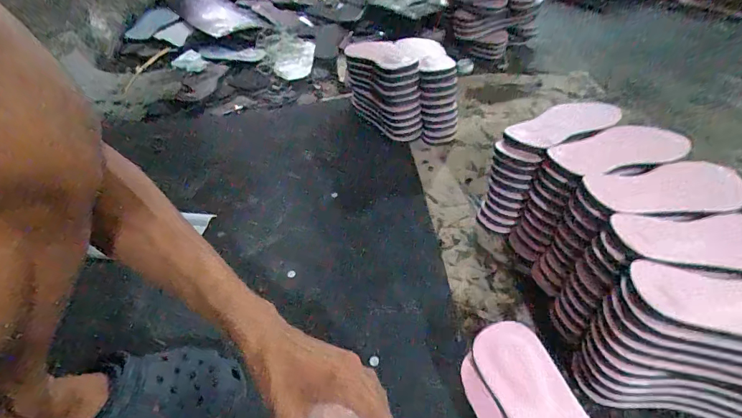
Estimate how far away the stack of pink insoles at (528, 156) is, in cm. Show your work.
Edges: (603, 102), (482, 226)
True span ≈ 28.7 cm
Apparent span = √((603 - 482)² + (226 - 102)²) = 173 px
Focal length ≈ 400 px
Distance = focal length · true span / apparent span = 400 · 28.7 / 173 = 66.4 cm
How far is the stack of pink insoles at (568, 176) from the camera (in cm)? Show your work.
Edges: (512, 249), (681, 134)
True span ≈ 31.0 cm
Apparent span = √((681 - 512)² + (249 - 134)²) = 204 px
Distance = focal length · true span / apparent span = 400 · 31.0 / 204 = 60.8 cm
